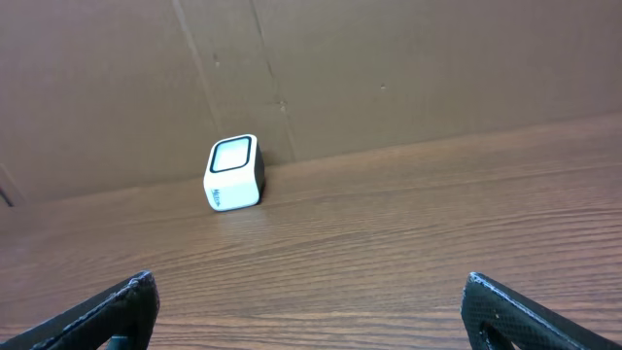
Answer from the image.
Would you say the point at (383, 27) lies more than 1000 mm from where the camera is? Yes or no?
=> No.
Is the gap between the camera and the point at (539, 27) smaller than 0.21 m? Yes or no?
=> No.
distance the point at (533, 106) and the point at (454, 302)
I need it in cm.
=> 44 cm.
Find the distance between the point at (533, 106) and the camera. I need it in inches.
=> 22 in.
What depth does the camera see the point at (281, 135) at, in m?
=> 0.65 m.
